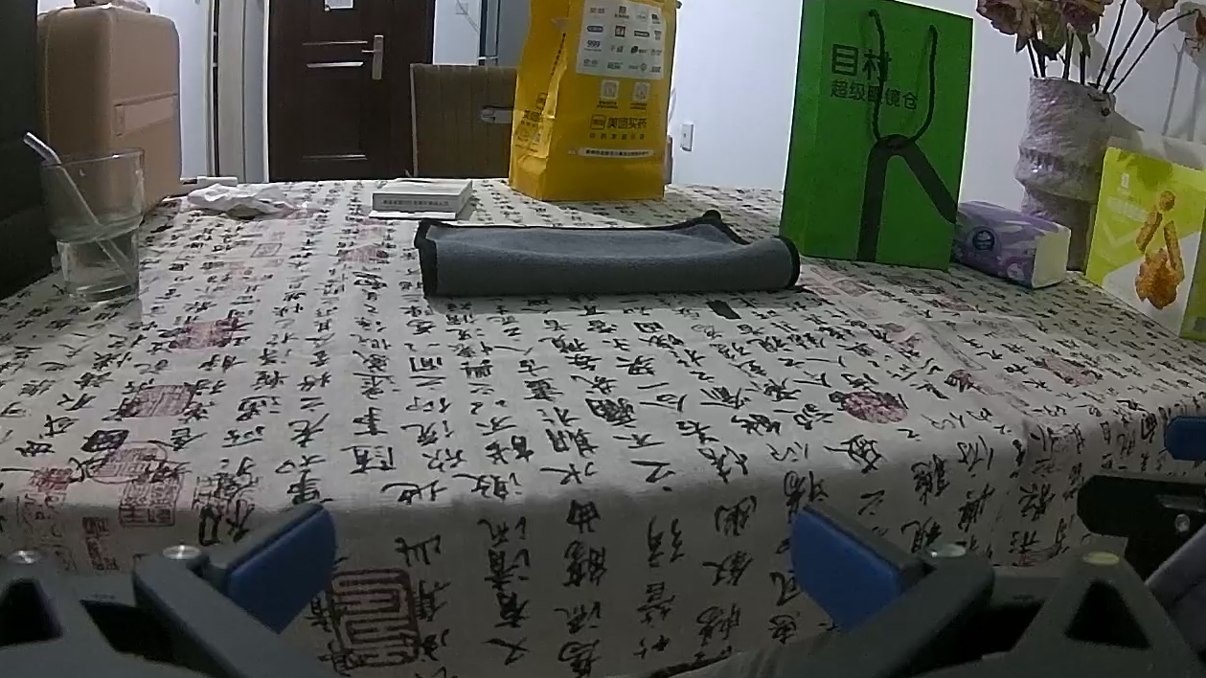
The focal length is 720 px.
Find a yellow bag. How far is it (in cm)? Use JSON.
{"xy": [592, 78], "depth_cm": 80.5}
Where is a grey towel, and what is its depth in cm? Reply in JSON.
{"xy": [603, 264], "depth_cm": 51.1}
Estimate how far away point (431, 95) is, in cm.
147.4
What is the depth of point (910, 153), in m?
0.642
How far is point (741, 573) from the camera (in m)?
0.301
